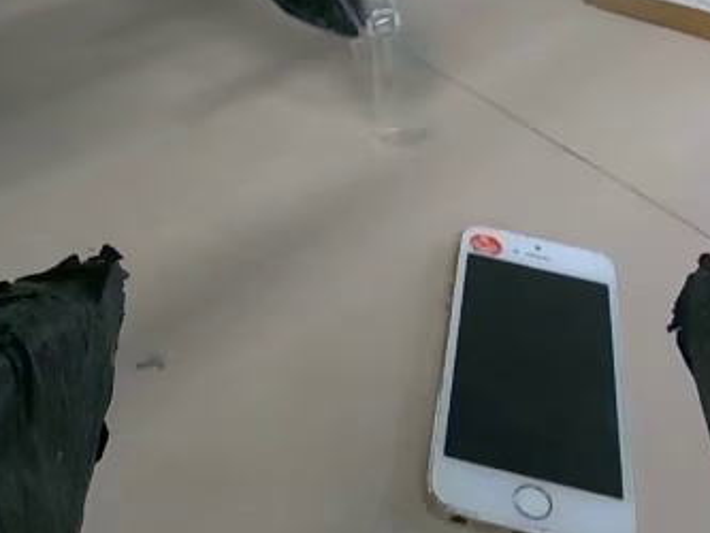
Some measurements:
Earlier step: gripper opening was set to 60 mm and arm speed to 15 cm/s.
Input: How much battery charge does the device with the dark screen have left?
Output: The photo can't show how much charge is left, so I can't tell.
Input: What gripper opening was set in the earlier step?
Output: The gripper opening was set to 60 mm.
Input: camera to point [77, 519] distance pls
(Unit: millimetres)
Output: 86 mm.
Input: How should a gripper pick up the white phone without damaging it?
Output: Grip it gently by its side edges and avoid pressing on the screen.
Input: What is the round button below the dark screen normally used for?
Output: Returning to the home screen
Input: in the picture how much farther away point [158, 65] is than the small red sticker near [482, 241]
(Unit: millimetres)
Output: 51 mm.
